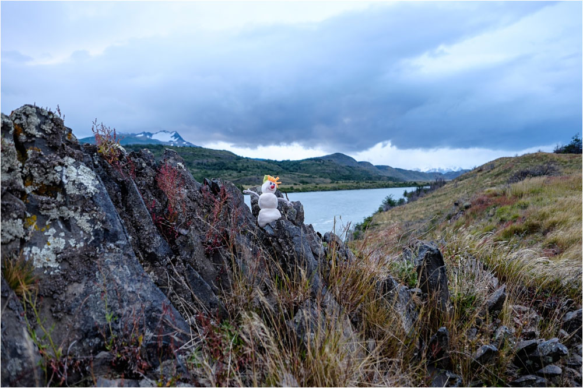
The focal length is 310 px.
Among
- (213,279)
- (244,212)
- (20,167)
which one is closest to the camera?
(20,167)

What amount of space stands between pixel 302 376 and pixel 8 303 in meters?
2.65

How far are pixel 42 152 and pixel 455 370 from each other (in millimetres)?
5506

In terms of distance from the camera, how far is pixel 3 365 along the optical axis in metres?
2.37

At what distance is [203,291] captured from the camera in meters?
3.83

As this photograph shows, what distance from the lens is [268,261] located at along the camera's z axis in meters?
4.50

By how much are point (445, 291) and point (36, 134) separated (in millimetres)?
5611

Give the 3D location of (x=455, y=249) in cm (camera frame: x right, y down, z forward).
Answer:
(353, 119, 674)

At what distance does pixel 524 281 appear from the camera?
5.98m

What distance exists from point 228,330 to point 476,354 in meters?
3.15

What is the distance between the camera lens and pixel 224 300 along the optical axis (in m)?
3.89

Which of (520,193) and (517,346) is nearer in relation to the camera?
(517,346)

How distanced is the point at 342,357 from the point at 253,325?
1.01 m

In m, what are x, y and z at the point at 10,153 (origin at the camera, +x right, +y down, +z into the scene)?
(-2.80, -0.40, 3.10)

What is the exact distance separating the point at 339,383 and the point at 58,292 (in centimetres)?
278

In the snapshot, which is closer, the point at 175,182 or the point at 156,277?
the point at 156,277

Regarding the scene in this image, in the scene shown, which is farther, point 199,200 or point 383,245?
point 383,245

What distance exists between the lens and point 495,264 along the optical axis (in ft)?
20.7

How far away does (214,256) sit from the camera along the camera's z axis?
424cm

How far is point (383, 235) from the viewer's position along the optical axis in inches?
219

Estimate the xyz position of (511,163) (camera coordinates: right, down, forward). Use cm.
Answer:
(3477, -484, 4928)

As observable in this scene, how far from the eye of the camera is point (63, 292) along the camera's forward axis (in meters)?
2.92

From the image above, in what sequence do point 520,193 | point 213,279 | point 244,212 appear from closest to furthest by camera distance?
1. point 213,279
2. point 244,212
3. point 520,193
